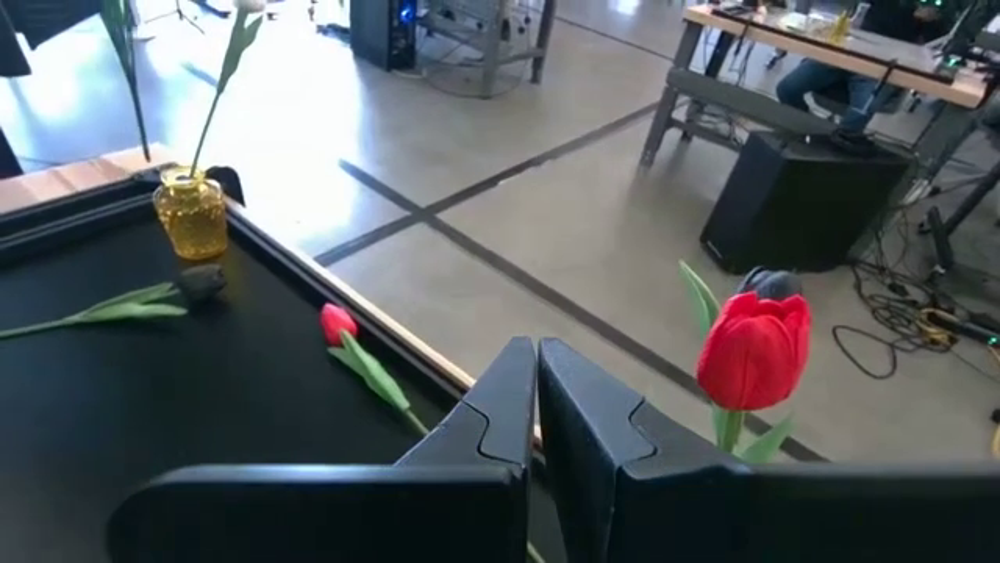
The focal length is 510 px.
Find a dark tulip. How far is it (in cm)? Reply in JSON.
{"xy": [199, 283], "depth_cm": 54.9}
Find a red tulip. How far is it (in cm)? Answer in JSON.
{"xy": [755, 352], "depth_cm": 17.3}
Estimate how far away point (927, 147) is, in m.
2.13
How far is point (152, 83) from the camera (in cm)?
282.8
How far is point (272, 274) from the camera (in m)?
0.62
